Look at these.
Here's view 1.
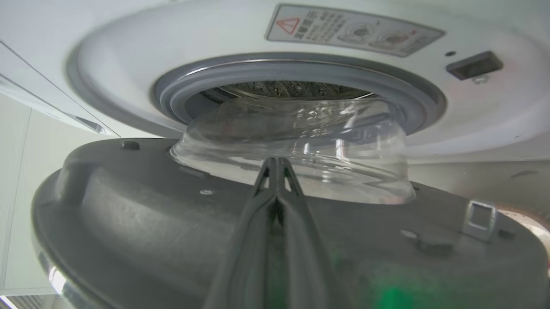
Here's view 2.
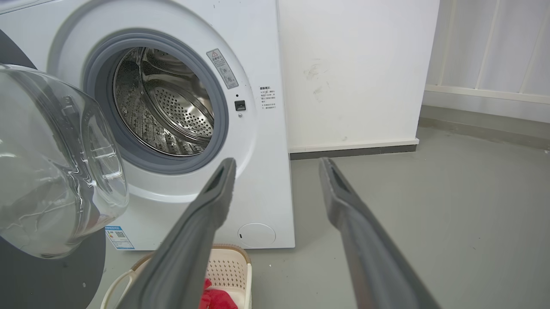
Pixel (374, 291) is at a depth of 5.6 cm.
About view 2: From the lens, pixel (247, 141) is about 51.1 cm away.
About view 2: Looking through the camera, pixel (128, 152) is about 55.2 cm away.
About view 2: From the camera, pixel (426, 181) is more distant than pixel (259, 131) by 43.8 cm.
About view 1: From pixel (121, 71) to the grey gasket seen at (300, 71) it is 13.5 cm.
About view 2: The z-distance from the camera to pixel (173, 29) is 40.7 cm.
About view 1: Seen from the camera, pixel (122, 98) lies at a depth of 21.4 cm.
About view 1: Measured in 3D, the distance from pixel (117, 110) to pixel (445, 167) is 63.0 cm.
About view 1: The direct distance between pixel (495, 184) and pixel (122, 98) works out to 63.8 cm.
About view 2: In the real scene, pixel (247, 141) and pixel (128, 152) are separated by 32.2 cm, point to point.
